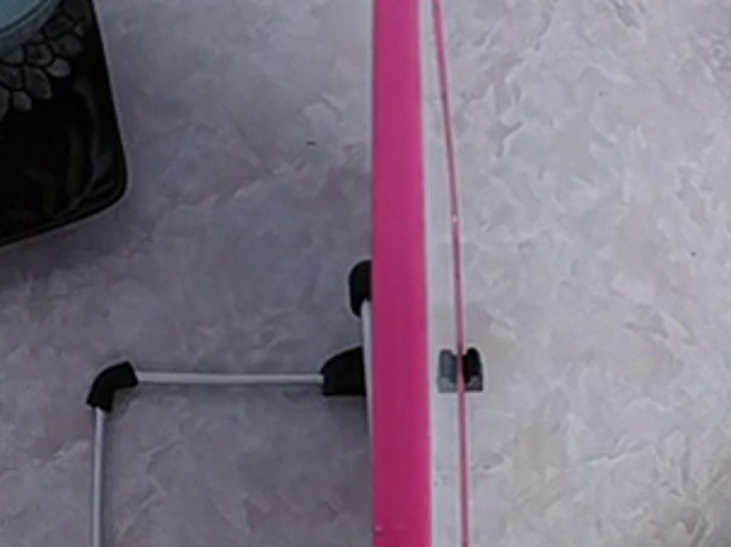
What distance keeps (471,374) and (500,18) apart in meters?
0.217

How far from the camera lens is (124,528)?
33.7cm

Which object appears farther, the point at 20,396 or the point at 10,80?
the point at 10,80

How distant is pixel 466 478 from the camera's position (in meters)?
0.375

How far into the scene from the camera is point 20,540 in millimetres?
324

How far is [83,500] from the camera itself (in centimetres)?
33.7

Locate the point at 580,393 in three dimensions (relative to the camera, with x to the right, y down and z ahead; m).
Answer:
(0.103, 0.059, 0.402)

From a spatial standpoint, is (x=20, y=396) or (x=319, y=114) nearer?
(x=20, y=396)

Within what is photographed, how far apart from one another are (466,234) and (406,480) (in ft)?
1.108

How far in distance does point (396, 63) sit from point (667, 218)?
38.0cm

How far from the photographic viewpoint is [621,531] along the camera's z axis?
38.0 cm

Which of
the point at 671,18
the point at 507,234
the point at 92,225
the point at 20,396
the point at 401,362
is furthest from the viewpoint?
the point at 671,18

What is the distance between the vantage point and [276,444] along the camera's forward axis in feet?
1.192

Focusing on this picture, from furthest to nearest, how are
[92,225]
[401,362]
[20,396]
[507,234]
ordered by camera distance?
[507,234] > [92,225] > [20,396] > [401,362]

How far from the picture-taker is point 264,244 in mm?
397

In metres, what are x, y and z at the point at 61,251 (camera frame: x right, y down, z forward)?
(-0.139, -0.008, 0.373)

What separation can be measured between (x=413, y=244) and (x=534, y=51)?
1.335 ft

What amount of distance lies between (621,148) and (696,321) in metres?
0.107

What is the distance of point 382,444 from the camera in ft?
0.298

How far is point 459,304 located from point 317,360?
7.5cm

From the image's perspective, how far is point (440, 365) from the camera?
1.285 ft

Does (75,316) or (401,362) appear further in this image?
(75,316)

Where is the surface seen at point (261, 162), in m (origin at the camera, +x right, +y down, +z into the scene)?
(-0.051, -0.054, 0.412)
